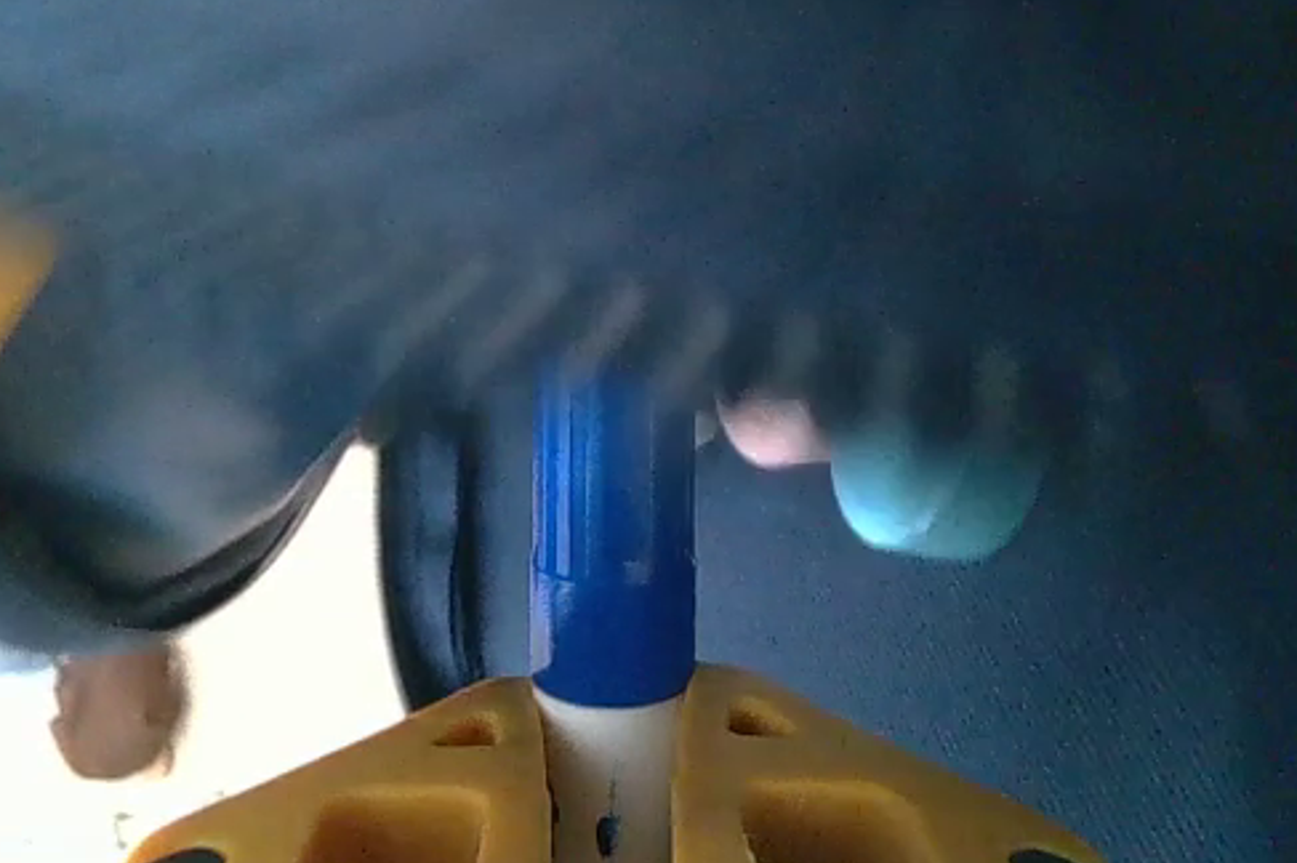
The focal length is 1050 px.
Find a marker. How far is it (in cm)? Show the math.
Position in the image: (613, 456)
Edges: (536, 688), (685, 688)
Span in the image = 685 − 536 = 149 px
True span ≈ 1.2 cm
Distance = focal length × true span / span in the image = 1050 × 1.2 / 149 = 8.5 cm
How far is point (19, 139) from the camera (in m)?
0.074
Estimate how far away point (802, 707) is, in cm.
8.3
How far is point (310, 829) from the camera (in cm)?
6.9
